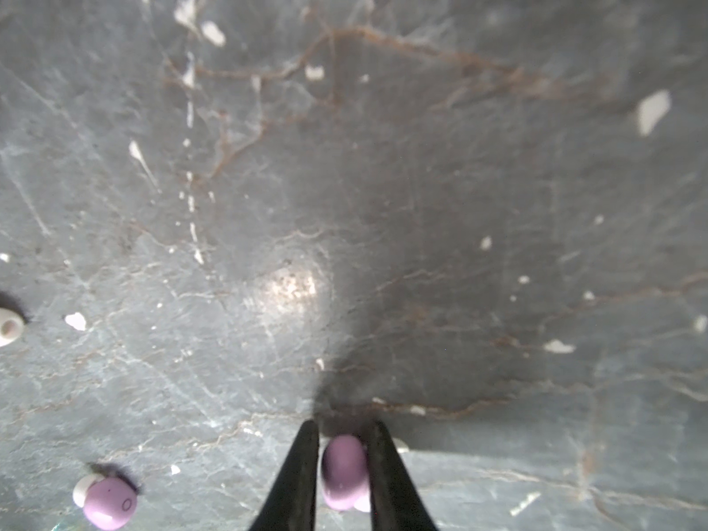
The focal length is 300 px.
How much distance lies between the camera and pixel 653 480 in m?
0.085

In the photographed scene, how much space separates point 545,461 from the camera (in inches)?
3.50

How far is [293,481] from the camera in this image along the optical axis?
0.221 ft

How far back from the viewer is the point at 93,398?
114 mm

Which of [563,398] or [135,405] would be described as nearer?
[563,398]

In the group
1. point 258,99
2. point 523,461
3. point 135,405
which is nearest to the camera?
point 258,99

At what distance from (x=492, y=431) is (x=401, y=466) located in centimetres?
3.2

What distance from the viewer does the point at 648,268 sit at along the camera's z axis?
6.3 centimetres

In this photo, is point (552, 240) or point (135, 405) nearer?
point (552, 240)

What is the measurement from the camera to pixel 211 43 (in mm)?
58

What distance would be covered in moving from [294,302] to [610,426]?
8.9 centimetres

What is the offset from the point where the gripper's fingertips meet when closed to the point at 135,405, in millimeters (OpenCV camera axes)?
(-79, -1, 17)

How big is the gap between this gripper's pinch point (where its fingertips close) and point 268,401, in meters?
0.026

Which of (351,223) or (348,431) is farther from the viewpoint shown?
(348,431)

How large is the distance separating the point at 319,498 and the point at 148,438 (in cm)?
7.3

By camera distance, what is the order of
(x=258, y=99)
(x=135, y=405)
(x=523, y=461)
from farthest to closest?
(x=135, y=405) > (x=523, y=461) > (x=258, y=99)

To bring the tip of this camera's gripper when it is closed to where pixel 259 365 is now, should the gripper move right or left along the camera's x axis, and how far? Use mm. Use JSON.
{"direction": "left", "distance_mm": 25}

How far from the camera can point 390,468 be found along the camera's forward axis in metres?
0.072

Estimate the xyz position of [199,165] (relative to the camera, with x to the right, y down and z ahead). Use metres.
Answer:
(-0.036, -0.022, 0.069)

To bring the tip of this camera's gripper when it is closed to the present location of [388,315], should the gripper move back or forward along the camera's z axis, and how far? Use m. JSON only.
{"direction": "back", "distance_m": 0.017}

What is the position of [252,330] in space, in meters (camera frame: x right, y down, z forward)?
(-0.030, 0.018, 0.086)

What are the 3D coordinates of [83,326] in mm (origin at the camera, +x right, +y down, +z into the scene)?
(-92, 19, 98)

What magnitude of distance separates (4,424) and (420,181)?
0.212 meters

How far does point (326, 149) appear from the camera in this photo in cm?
6.3

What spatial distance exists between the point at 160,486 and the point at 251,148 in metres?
0.152

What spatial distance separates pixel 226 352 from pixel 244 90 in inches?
2.71

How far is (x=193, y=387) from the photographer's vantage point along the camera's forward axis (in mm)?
101
